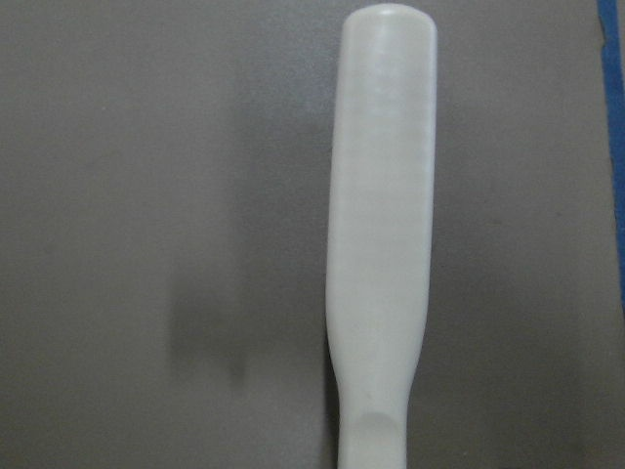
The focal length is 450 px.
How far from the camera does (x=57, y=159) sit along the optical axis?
240mm

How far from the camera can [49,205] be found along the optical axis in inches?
9.32

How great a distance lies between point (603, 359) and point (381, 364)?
0.120 metres

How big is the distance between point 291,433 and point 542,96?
0.691ft

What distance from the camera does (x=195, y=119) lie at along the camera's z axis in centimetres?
23.9

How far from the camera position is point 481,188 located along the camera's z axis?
22.7 cm

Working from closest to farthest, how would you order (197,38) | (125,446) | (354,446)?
1. (354,446)
2. (125,446)
3. (197,38)

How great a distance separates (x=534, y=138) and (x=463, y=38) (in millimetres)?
64

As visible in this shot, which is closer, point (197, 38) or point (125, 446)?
point (125, 446)

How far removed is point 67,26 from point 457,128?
0.718 feet

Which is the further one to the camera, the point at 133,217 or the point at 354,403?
the point at 133,217

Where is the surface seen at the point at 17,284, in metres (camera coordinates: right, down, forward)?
(-0.153, 0.027, 0.233)

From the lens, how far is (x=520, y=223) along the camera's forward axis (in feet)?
0.736

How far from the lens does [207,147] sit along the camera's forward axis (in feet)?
0.776

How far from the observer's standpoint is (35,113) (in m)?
0.244

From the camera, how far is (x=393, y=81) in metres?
0.185

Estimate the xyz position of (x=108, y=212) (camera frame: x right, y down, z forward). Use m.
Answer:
(-0.106, -0.011, 0.234)

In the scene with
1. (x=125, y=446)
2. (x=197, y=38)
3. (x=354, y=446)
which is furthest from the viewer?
(x=197, y=38)

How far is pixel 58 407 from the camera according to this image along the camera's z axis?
0.733ft

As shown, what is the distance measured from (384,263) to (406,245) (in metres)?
0.012

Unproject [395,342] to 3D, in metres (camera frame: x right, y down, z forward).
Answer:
(0.032, 0.042, 0.175)

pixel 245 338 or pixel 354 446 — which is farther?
pixel 245 338

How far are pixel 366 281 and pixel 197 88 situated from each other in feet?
0.465
